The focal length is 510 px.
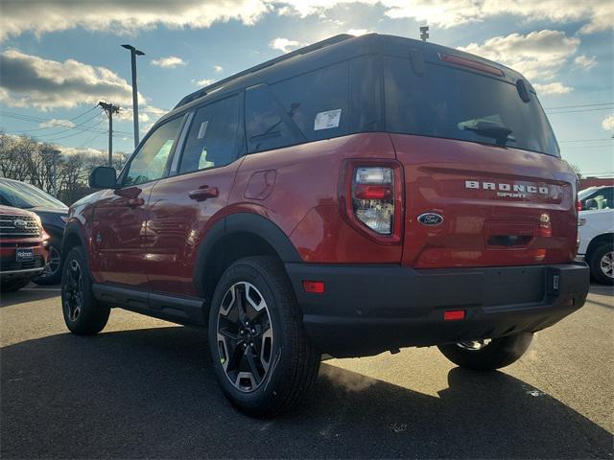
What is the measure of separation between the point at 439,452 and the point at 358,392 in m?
0.87

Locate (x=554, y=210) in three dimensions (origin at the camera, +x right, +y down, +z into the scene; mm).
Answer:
(1379, -110, 2830)

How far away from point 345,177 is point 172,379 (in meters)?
2.07

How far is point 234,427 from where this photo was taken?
265 cm

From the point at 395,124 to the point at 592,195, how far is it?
8.59m

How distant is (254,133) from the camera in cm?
311

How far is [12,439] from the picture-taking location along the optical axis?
2529 mm

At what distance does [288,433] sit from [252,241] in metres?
1.07

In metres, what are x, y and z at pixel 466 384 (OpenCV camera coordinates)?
(1.07, 1.03, 3.38)

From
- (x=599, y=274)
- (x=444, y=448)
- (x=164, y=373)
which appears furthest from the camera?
(x=599, y=274)

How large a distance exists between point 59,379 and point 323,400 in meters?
1.87

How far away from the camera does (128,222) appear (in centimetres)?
411

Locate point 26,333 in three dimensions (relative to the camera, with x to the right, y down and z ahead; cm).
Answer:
(-274, 102, 495)

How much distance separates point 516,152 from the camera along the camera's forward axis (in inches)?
110

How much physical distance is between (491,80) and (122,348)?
3.60 meters

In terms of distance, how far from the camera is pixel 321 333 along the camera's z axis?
93.3 inches

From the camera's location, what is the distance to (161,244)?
3.62 meters

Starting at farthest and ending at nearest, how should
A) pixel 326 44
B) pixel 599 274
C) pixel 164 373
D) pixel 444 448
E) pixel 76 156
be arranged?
pixel 76 156
pixel 599 274
pixel 164 373
pixel 326 44
pixel 444 448

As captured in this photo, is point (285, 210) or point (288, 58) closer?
point (285, 210)

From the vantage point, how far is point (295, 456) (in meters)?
2.31

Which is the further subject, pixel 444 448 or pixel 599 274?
pixel 599 274

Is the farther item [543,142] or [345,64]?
[543,142]

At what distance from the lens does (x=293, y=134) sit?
2.79m
